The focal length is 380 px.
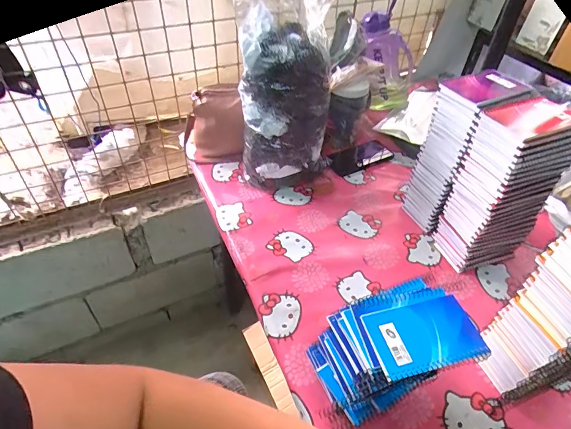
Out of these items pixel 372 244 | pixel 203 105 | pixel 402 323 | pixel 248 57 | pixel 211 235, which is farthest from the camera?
pixel 211 235

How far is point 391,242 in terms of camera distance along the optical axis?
747 mm

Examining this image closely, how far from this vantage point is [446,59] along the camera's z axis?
4.121ft

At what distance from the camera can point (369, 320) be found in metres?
0.469

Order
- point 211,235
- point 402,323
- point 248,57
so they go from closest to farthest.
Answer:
point 402,323, point 248,57, point 211,235

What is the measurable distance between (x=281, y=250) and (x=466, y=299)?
33.5 cm

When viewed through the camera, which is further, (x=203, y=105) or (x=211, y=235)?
(x=211, y=235)

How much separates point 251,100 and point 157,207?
1.715 ft

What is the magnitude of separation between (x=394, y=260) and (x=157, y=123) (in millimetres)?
1761

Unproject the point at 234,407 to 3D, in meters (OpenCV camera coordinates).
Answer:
(-0.041, 0.158, 0.313)

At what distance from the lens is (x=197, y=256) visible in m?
1.230

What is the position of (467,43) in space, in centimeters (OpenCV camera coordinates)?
(60.0, -56.3, 126.2)

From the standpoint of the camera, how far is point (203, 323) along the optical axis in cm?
134.7

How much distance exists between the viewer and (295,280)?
0.678 m

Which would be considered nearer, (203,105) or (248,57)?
(248,57)

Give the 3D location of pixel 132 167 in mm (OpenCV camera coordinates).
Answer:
(-829, -257, 2073)

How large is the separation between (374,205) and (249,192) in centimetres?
27.2

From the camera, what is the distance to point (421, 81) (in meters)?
1.256

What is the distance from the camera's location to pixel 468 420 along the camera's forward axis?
1.727 feet

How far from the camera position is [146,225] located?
1.080 metres

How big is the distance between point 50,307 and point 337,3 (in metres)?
1.122

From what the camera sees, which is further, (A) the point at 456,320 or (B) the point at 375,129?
(B) the point at 375,129

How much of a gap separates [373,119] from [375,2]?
305 millimetres
